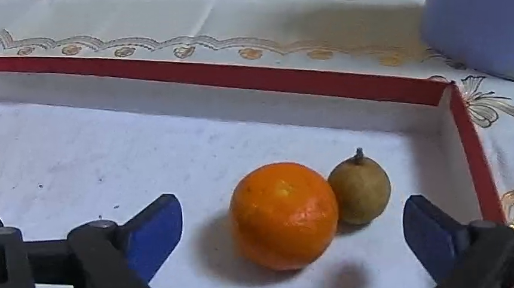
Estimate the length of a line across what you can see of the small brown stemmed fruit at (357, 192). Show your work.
Physical size ~ 2.9 cm
Edges: (336, 166), (378, 216)
Apparent size = sqrt((378 - 336)**2 + (216 - 166)**2) = 65 px
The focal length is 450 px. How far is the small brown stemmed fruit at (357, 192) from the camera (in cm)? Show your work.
Depth = focal length * physical size / apparent size = 450 * 2.9 / 65 = 20.1 cm
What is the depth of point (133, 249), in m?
0.099
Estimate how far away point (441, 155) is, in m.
0.230
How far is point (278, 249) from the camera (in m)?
0.159
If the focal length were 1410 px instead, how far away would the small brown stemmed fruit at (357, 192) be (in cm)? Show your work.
Depth = focal length * physical size / apparent size = 1410 * 2.9 / 65 = 62.9 cm
